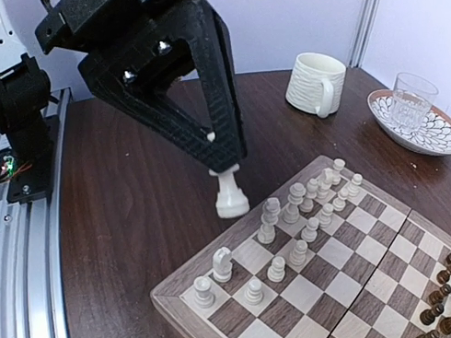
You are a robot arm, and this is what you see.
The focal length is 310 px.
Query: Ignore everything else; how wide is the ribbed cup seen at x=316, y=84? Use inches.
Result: 4in wide.
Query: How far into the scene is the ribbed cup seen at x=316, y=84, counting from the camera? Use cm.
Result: It's 49cm away.
